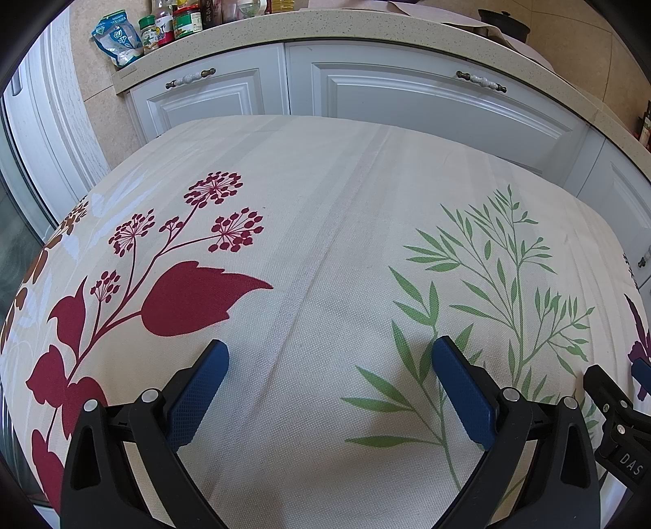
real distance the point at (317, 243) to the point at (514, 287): 13 cm
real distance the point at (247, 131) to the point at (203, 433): 32 cm
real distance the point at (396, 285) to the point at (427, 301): 2 cm
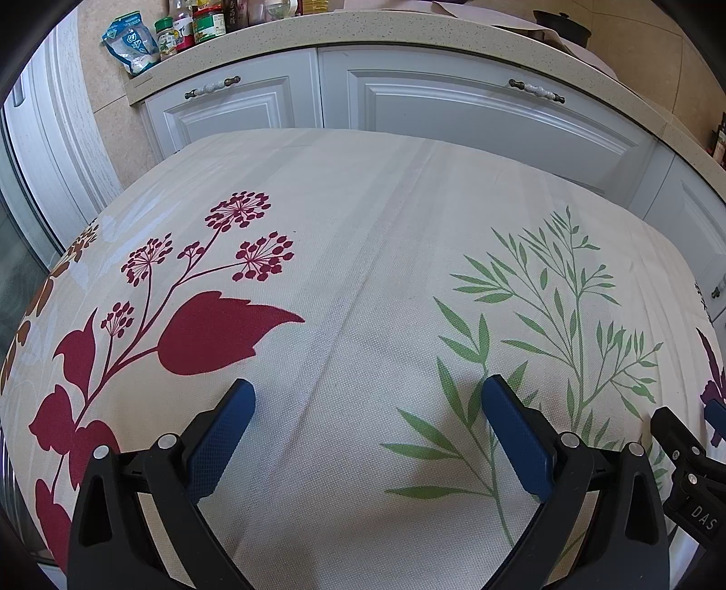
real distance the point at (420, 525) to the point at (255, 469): 7 cm
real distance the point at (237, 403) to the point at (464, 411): 9 cm
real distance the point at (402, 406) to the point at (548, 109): 58 cm
